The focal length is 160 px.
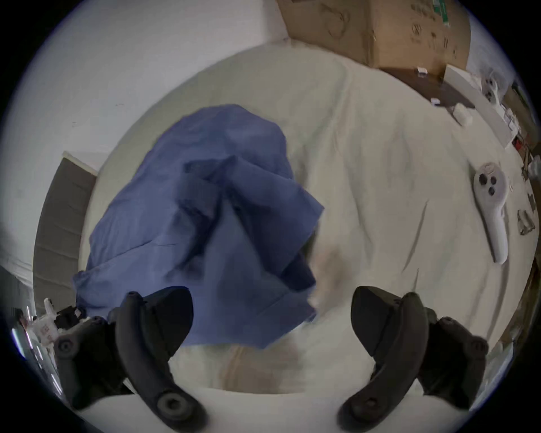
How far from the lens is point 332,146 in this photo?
161 mm

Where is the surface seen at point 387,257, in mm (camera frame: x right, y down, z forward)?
(101, 35, 111)

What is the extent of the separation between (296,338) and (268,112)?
285mm

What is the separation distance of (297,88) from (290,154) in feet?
0.527

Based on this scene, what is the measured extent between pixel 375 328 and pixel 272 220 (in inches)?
6.05

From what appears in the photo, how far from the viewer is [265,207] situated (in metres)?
0.198

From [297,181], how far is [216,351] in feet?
0.683

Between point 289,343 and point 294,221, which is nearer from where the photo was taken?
point 289,343

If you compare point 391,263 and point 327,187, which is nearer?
point 391,263

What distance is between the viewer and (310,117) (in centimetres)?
18.4

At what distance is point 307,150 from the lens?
0.549ft

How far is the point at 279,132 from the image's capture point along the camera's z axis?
18.9 cm

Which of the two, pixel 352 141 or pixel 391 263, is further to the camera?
pixel 352 141

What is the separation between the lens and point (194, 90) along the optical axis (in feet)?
1.246

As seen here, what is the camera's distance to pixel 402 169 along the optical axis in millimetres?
128

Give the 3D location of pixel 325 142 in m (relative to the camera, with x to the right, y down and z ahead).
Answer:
(0.063, -0.085, 0.164)

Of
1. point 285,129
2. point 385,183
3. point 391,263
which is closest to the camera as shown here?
point 391,263

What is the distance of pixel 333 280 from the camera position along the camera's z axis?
4.74 inches

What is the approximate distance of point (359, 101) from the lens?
17.2 cm

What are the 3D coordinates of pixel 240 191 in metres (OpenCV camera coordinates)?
(-0.041, -0.034, 0.211)

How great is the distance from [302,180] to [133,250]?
36.1 cm

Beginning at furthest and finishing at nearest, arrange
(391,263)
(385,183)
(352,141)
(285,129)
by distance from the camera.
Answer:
(285,129) > (352,141) > (385,183) > (391,263)

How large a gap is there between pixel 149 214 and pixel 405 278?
1.347 feet
